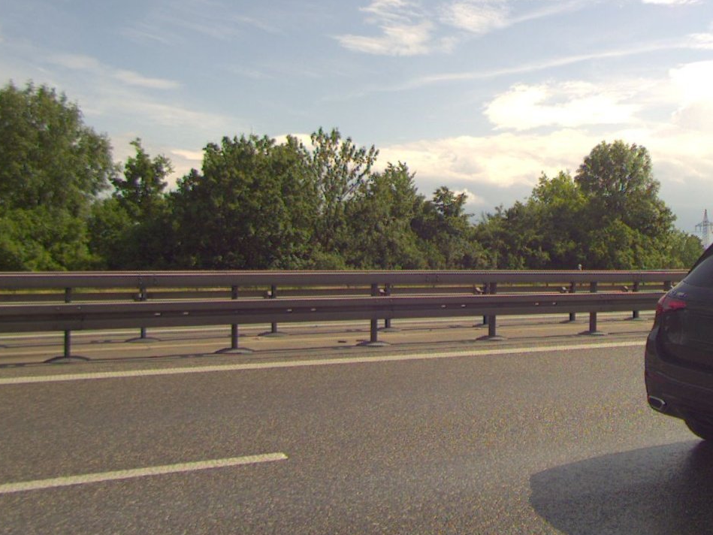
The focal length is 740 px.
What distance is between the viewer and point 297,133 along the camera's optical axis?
128ft

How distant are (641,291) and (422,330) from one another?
7.75m

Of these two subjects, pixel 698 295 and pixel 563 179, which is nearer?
pixel 698 295

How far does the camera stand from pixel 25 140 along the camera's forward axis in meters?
35.5

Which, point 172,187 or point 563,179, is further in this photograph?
point 563,179

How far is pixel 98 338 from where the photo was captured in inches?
438

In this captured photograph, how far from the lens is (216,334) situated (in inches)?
457

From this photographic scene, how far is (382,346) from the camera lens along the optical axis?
9889 millimetres

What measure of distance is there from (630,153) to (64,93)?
32379mm

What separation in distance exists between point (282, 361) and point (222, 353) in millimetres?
1108

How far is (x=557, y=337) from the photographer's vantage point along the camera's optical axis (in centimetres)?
1083

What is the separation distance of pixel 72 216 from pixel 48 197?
130 inches

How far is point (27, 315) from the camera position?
911cm

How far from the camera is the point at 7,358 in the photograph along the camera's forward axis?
9205 millimetres

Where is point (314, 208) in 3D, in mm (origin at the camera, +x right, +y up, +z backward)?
(-1909, 2710, -35926)

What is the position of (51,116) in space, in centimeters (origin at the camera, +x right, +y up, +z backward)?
(-1398, 679, -3634)

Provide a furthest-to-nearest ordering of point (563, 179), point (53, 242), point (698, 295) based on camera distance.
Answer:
point (563, 179) → point (53, 242) → point (698, 295)

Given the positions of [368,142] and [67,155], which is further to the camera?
[368,142]

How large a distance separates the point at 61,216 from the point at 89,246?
1.66 meters

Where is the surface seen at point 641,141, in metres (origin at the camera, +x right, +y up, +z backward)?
(18.30, 7.73, -45.38)

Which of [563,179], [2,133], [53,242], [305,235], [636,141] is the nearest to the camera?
[53,242]

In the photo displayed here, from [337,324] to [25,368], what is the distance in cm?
545

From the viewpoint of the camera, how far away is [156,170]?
47986 millimetres
